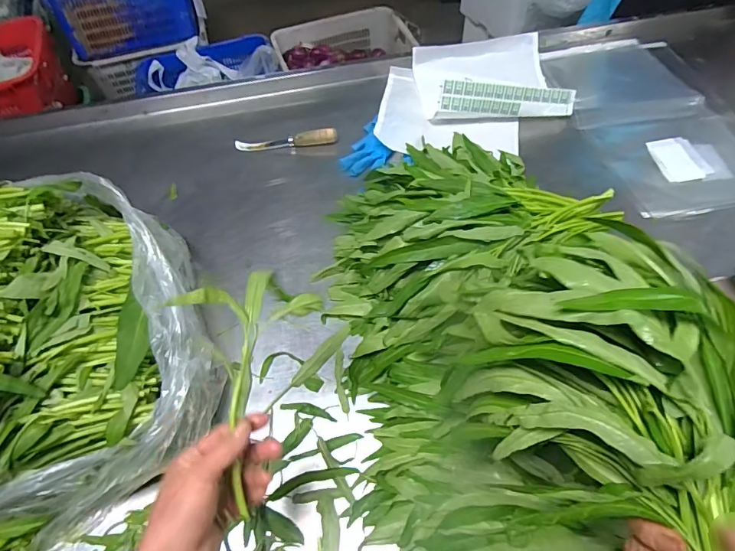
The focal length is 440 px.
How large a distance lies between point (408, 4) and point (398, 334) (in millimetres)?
2295

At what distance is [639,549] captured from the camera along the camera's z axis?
30.3 cm

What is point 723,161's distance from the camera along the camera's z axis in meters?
0.789

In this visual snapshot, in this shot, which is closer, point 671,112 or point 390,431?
point 390,431

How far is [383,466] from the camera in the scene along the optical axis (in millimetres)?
520

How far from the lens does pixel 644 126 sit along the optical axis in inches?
33.57

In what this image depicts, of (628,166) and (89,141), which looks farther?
(89,141)

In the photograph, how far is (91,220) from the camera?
2.060ft

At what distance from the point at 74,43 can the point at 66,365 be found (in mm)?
1891

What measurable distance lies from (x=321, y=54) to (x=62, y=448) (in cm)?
192.8

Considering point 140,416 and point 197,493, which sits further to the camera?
point 140,416

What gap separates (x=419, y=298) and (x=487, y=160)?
35.4cm

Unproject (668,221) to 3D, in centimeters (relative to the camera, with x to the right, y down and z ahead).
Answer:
(50.1, -9.0, 72.8)

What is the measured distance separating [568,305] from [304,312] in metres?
0.228

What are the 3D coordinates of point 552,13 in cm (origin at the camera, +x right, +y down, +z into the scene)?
(68.2, -96.7, 161.7)

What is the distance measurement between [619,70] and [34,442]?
119.3 cm

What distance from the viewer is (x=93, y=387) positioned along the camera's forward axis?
47.4cm

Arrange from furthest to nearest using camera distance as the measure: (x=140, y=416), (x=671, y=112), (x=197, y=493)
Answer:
(x=671, y=112) → (x=140, y=416) → (x=197, y=493)

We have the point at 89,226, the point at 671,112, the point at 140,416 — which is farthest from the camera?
the point at 671,112

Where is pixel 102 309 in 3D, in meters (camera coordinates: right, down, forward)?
(-0.322, 0.041, 0.534)

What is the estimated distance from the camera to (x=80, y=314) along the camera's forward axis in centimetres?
50.6

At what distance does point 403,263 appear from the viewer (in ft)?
1.931

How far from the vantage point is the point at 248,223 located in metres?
0.756
